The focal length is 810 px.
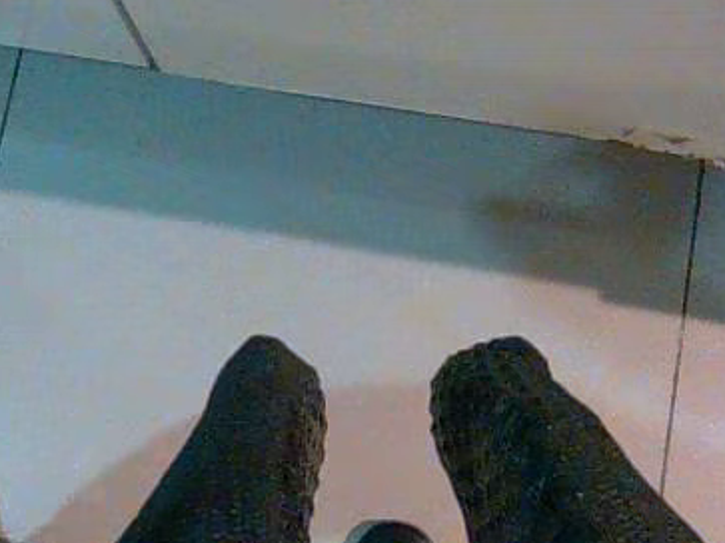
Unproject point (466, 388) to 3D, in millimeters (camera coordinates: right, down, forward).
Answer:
(12, 14, 96)

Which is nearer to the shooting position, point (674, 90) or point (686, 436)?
point (674, 90)

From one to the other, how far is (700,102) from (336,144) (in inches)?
10.95

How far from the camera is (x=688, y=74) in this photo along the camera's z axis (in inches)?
18.80

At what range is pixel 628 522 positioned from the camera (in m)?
0.07

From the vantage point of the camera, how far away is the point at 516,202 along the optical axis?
2.169 ft

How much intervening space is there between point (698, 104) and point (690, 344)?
8.24 inches

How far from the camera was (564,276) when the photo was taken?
0.65 meters

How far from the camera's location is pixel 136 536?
0.07 meters

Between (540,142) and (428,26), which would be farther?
(540,142)

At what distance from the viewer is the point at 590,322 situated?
0.65 meters

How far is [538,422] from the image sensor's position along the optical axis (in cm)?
7.9

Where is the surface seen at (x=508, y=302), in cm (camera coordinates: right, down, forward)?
(11.5, 2.5, 64.7)

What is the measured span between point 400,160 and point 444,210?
0.179 ft

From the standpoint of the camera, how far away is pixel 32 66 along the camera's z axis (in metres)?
0.69

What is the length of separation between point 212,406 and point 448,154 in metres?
0.60

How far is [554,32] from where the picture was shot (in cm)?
45.1

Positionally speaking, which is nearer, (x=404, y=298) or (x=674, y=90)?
(x=674, y=90)

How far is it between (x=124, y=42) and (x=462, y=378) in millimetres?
521

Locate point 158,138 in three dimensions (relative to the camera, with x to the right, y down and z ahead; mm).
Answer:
(-171, -110, 674)

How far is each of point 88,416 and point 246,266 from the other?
176 mm
